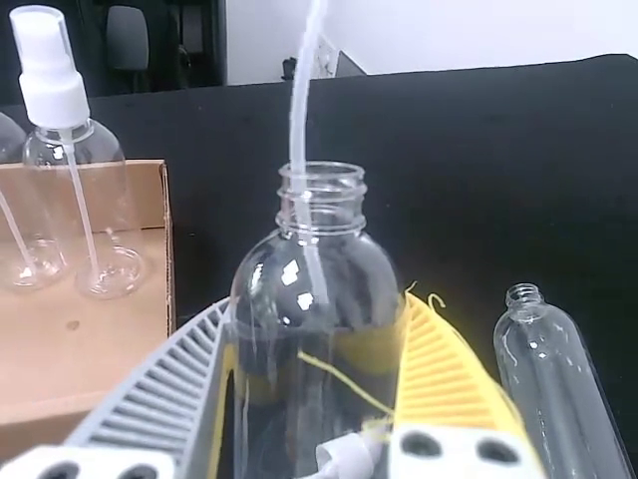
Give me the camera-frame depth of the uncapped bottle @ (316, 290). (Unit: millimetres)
approximately 99 millimetres
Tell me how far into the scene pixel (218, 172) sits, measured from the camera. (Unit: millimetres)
approximately 376 millimetres
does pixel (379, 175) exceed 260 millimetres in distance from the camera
yes
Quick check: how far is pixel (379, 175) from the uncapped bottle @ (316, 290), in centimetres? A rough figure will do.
approximately 31 centimetres
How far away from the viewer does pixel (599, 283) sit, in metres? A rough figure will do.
approximately 0.31 metres
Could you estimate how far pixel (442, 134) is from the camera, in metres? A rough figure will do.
approximately 0.46 metres
